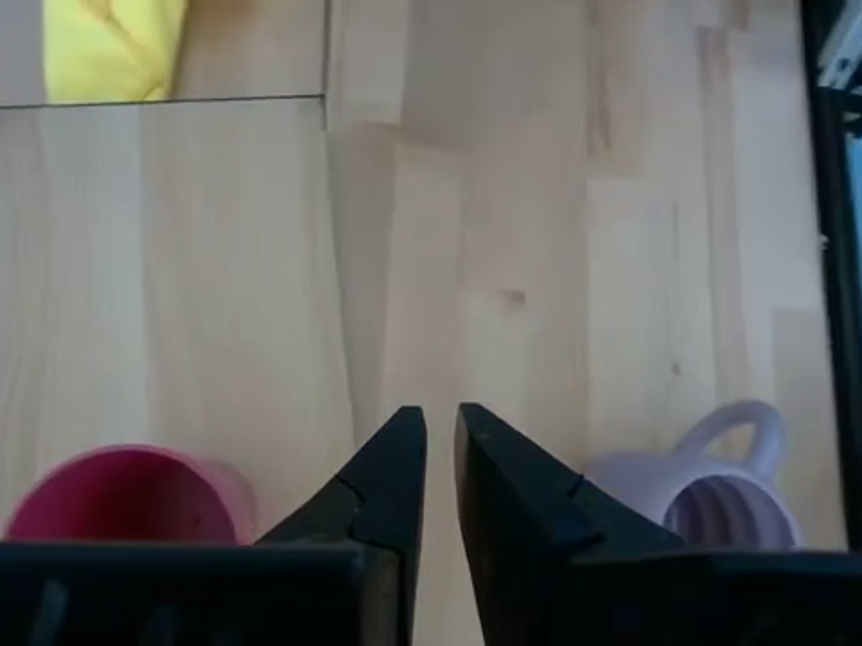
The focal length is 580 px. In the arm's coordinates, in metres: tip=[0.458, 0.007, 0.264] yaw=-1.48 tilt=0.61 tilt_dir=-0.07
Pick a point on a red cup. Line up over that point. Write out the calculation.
Red cup: pixel (128, 494)
Where the gripper would land: (358, 465)
Offset right in the image ≈ -0.096 m
Offset up in the image ≈ -0.014 m
Image right, in the arm's axes = (cos(yaw), sin(yaw)) = (cos(-1.48), sin(-1.48)) = (0.091, -0.996)
Image up, in the arm's axes = (-sin(yaw), cos(yaw)) = (0.996, 0.091)
Move = offset right × image right + offset up × image up = -0.096 × (0.091, -0.996) + (-0.014) × (0.996, 0.091) = (-0.023, 0.094) m
New position = tip + move = (0.458, 0.007) + (-0.023, 0.094) = (0.435, 0.101) m
Distance to move = √((-0.023)² + 0.094²) = 0.097 m
Already lined up (within 0.02 m)? 0.097 ≥ 0.02, so no
